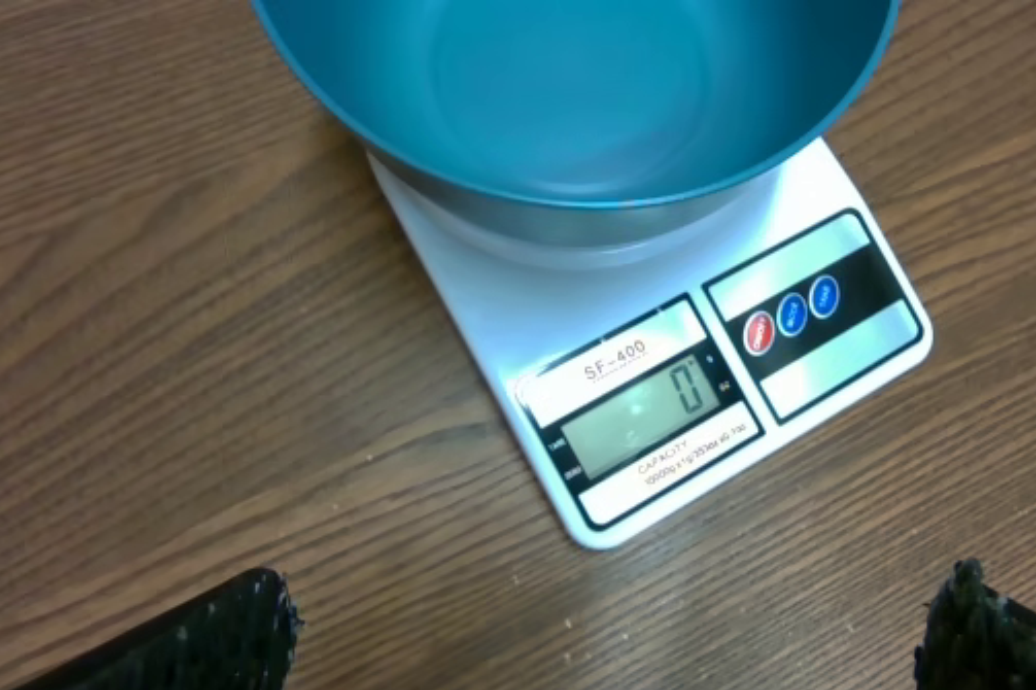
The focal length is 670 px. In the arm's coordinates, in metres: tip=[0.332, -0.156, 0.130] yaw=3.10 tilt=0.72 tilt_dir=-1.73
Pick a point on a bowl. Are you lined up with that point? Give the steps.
Bowl: pixel (579, 93)
Going straight down, the gripper lands at: (574, 575)
Gap right in the image ≈ -0.005 m
Gap up in the image ≈ 0.158 m
Image right, in the arm's axes = (cos(yaw), sin(yaw)) = (cos(3.10), sin(3.10)) = (-0.999, 0.042)
Image up, in the arm's axes = (-sin(yaw), cos(yaw)) = (-0.042, -0.999)
Move = gap right × image right + gap up × image up = -0.005 × (-0.999, 0.042) + 0.158 × (-0.042, -0.999) = (-0.002, -0.158) m
Target = tip + move = (0.332, -0.156) + (-0.002, -0.158) = (0.330, -0.314) m
Length of the move = √((-0.002)² + (-0.158)²) = 0.158 m
Lined up (within 0.02 m)? 0.158 ≥ 0.02, so no
